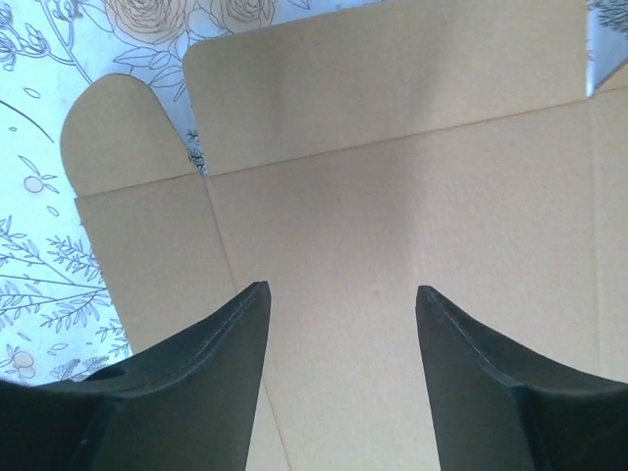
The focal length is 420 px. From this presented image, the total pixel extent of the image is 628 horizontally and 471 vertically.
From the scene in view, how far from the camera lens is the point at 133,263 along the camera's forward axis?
217mm

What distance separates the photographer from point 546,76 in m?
0.180

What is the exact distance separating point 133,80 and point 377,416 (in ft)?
0.686

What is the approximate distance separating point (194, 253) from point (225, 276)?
18 millimetres

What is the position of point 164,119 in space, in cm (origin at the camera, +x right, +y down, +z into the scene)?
(-6.7, -5.2, 19.7)

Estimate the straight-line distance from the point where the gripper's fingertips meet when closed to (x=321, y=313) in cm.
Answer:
7.3

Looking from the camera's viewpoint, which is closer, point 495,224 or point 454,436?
point 454,436

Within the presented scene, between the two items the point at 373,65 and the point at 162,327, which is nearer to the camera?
the point at 373,65

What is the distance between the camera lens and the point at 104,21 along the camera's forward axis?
189mm

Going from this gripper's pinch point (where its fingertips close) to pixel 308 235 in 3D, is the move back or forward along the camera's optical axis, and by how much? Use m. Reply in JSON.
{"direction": "forward", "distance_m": 0.059}

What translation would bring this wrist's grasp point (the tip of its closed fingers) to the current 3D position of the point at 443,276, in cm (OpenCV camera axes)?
(5.4, 0.0, 6.0)

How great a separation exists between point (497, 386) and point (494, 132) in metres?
0.151

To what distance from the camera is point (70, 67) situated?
19.5 cm

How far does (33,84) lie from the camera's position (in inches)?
7.82

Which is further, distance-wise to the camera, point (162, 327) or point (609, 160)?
point (162, 327)

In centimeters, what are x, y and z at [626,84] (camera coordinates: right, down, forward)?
(14.1, -6.8, 17.8)

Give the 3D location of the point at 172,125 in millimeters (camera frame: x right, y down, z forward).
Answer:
(-64, -50, 197)

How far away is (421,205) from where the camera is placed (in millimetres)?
200

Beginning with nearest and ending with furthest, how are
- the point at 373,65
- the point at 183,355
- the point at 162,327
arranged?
the point at 183,355 < the point at 373,65 < the point at 162,327

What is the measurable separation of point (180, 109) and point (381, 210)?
0.103 metres

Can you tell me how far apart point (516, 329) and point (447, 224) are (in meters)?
0.070

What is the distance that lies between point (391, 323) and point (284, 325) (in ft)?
0.183

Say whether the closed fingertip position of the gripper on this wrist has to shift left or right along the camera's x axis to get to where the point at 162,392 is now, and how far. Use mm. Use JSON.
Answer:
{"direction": "left", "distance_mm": 34}

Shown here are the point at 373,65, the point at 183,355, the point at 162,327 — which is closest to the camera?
the point at 183,355

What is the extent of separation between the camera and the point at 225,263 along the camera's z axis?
0.705 feet

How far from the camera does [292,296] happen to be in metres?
0.217

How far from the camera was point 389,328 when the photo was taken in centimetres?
21.8
